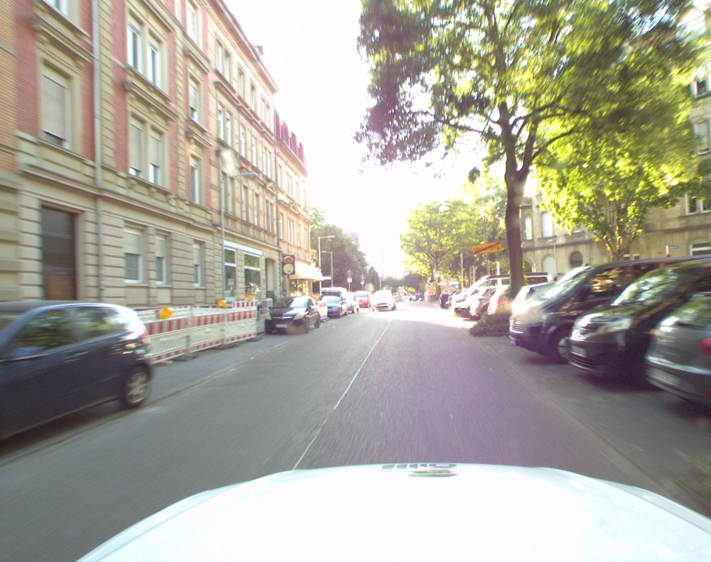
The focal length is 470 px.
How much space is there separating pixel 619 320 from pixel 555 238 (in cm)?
3365

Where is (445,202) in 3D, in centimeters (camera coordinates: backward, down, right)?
(-5306, -902, 1070)

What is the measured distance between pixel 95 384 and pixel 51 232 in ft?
30.2

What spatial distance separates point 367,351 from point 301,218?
100 feet

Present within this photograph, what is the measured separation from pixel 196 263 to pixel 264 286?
8.52 metres

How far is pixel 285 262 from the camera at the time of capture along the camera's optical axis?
113 ft

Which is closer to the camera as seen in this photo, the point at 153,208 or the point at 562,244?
the point at 153,208

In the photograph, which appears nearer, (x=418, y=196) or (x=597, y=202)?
(x=597, y=202)

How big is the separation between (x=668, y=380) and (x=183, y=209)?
19.3m

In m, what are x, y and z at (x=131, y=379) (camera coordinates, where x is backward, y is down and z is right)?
(-7.16, 1.40, -3.16)

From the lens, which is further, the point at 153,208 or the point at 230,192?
the point at 230,192

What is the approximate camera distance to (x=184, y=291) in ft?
66.2

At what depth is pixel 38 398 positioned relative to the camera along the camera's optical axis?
5.60 metres

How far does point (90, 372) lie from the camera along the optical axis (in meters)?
6.37

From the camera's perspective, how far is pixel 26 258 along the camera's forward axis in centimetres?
1261

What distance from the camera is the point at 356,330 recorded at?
1881 centimetres

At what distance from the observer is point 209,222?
23.2 m

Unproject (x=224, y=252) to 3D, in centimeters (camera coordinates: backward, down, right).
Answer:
(-2338, -135, -610)

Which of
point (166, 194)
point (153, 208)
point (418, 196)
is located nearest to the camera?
point (153, 208)

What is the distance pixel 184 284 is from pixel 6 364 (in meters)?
15.2

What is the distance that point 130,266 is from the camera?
17515 mm

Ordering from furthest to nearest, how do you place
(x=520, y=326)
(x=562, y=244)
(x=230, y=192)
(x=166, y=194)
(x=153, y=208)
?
(x=562, y=244) > (x=230, y=192) > (x=166, y=194) > (x=153, y=208) > (x=520, y=326)

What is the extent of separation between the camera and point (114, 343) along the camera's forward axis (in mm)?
6932
